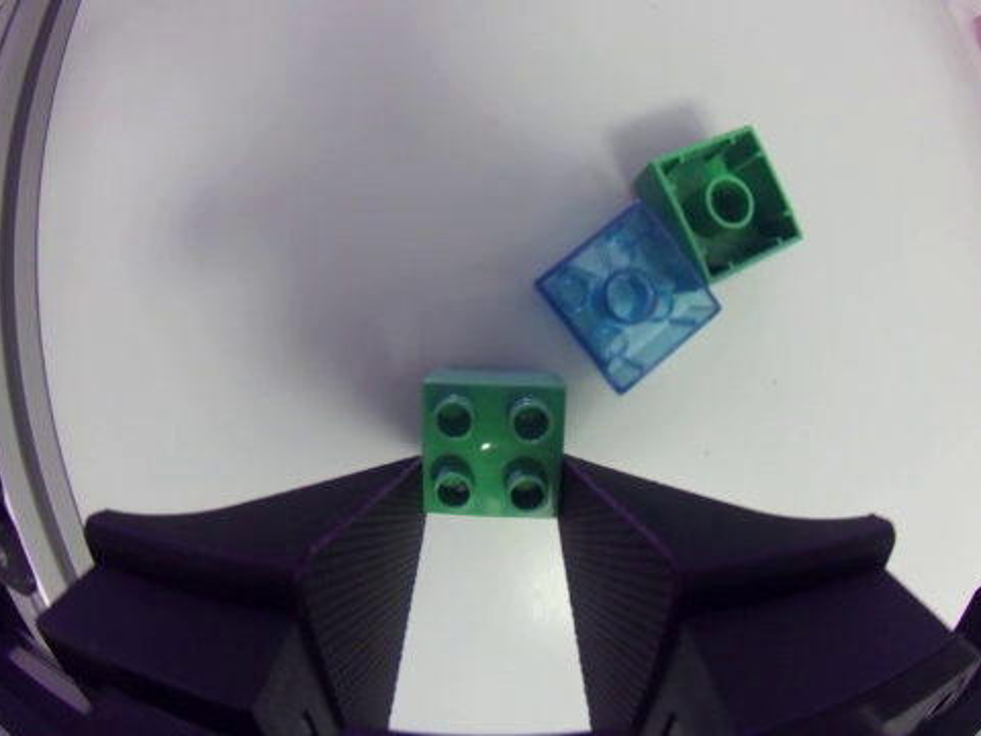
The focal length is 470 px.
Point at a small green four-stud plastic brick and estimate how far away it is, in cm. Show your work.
Position in the image: (495, 434)
Endpoints: (422, 443), (563, 443)
Apparent size = 563 - 422 = 141 px
Physical size ≈ 2.9 cm
Depth = focal length × physical size / apparent size = 470 × 2.9 / 141 = 9.7 cm
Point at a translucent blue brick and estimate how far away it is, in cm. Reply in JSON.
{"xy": [628, 297], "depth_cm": 10.2}
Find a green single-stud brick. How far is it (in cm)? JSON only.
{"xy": [728, 201], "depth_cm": 10.2}
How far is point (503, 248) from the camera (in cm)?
12.1
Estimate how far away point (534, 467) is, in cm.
9.3
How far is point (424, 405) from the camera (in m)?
0.10
